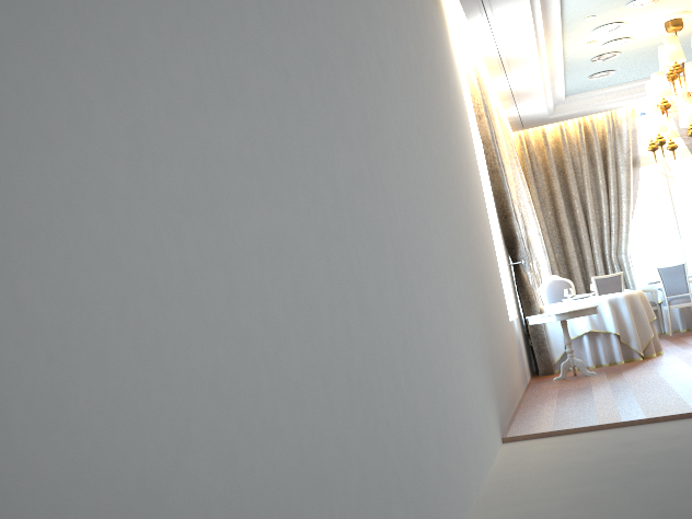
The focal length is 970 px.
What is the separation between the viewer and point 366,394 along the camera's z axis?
3359 mm

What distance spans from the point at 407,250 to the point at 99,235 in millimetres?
3317

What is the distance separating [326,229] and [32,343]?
1.95 meters

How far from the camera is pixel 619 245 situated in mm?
17995

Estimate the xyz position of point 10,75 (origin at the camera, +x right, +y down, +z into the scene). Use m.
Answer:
(-0.51, -0.28, 1.44)

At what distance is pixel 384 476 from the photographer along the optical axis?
3.39 metres

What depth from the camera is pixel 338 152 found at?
370 centimetres

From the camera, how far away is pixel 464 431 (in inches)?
219

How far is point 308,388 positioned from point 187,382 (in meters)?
0.84

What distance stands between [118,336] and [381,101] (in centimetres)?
353

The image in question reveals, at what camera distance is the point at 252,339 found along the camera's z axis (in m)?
2.30

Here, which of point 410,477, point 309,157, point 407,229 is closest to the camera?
point 309,157

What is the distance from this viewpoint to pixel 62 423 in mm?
1407

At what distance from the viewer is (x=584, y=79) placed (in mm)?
16197

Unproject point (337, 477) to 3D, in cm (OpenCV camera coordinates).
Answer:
(-3, 62, 280)

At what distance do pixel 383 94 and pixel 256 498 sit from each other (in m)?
3.31

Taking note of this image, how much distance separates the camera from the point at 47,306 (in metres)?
1.42

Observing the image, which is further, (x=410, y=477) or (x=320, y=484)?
(x=410, y=477)

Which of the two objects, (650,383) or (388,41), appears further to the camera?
(650,383)

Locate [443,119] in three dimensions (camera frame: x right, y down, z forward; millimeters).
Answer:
(807, -1157, 8081)

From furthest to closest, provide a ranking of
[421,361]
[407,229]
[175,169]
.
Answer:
[407,229]
[421,361]
[175,169]

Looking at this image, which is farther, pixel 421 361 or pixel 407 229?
pixel 407 229

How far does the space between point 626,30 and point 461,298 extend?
8153mm
